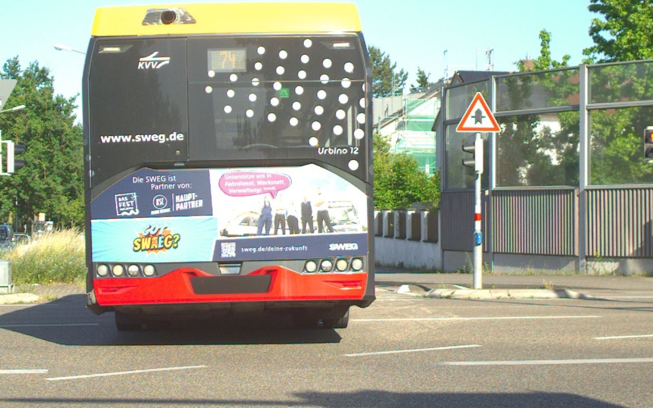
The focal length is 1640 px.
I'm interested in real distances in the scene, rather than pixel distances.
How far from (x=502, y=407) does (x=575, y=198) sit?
1264 inches

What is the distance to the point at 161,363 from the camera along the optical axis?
535 inches

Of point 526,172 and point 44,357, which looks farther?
point 526,172

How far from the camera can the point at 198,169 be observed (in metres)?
13.9

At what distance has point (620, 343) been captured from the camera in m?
15.3

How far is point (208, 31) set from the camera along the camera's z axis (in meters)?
13.8

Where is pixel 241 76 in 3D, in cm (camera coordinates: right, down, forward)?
(-72, -107, 1380)

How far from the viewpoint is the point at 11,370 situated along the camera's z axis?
520 inches

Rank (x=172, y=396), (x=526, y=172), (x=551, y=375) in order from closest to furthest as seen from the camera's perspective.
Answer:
(x=172, y=396) → (x=551, y=375) → (x=526, y=172)

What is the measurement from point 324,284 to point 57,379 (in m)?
2.56

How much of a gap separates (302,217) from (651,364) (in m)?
3.13

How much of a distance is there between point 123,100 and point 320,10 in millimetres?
1842

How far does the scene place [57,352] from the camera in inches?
570

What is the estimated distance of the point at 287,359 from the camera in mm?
13945

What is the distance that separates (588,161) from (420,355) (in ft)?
95.7

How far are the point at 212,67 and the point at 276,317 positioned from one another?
300 cm

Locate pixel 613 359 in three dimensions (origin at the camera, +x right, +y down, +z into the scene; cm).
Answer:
(241, 130, 1383)

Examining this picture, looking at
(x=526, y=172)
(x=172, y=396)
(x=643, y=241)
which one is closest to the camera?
(x=172, y=396)

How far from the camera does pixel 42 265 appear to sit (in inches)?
1329

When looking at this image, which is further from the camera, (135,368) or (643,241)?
(643,241)

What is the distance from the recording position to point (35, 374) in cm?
1292

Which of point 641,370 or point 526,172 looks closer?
point 641,370

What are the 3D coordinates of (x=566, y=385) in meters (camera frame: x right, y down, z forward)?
(1.76, 1.33, 12.10)
